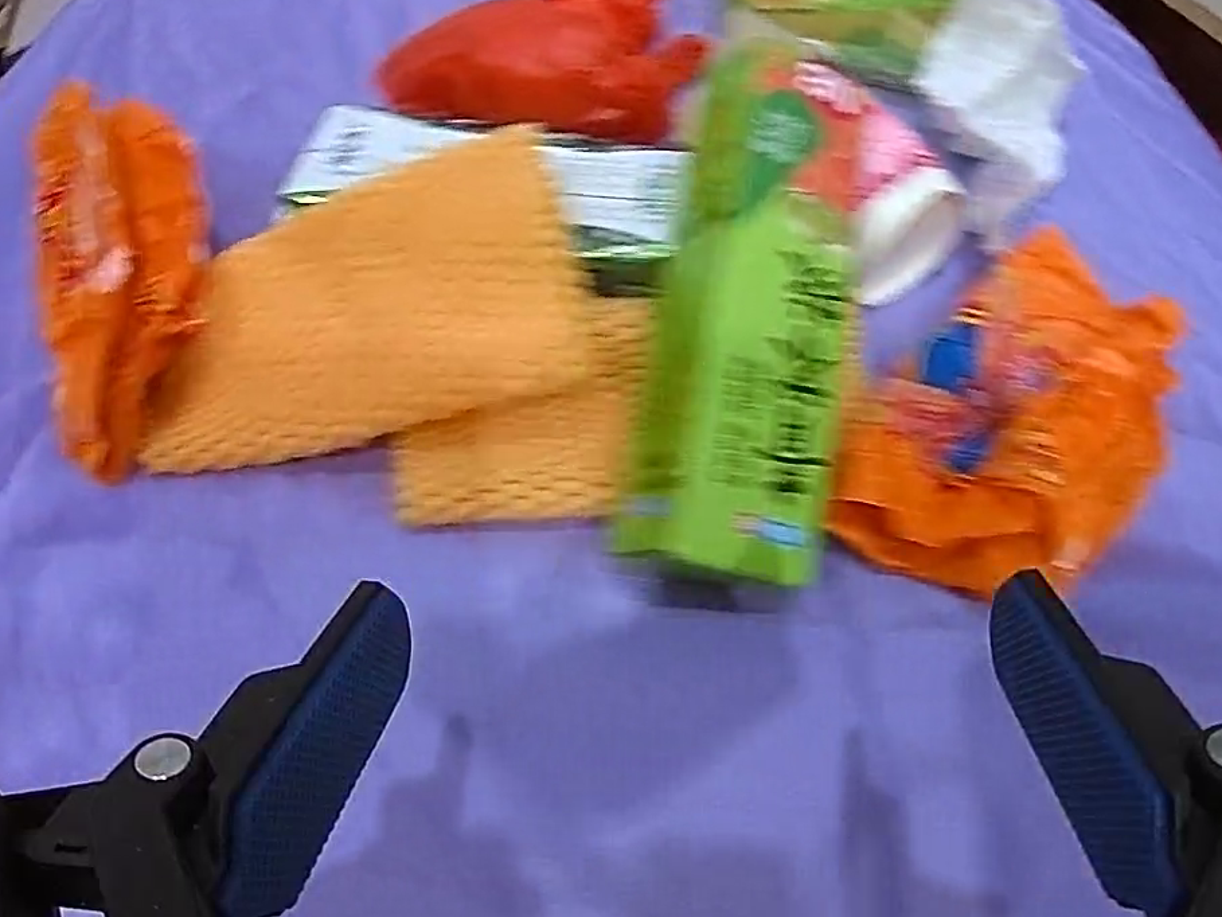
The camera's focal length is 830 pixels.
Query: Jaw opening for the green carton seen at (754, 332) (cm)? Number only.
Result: 4.9
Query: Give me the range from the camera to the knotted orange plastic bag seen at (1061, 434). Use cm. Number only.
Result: 22.3
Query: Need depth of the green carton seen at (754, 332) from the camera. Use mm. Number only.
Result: 195
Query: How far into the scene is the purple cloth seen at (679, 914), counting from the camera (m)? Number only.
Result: 0.154
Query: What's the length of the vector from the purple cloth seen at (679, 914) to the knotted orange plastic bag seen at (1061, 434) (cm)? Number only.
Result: 16.4
